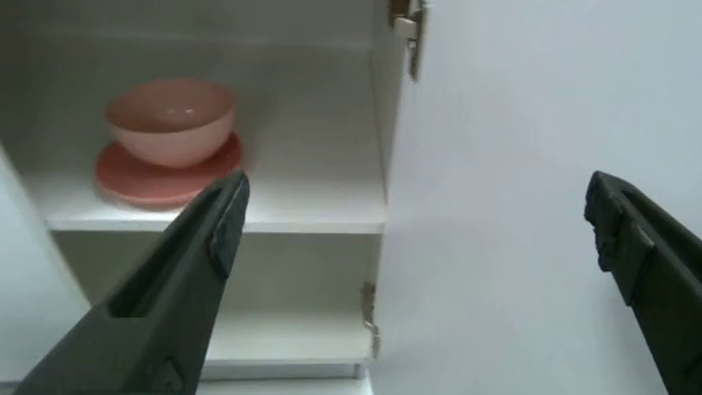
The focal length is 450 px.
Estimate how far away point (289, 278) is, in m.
0.765
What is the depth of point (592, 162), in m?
0.179
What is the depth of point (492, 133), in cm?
25.9
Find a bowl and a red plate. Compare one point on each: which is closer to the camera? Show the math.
Bowl: at (170, 116), depth ≈ 56.0 cm
Red plate: at (149, 186), depth ≈ 49.7 cm
Depths: 49.7 < 56.0
Closer to the camera: red plate
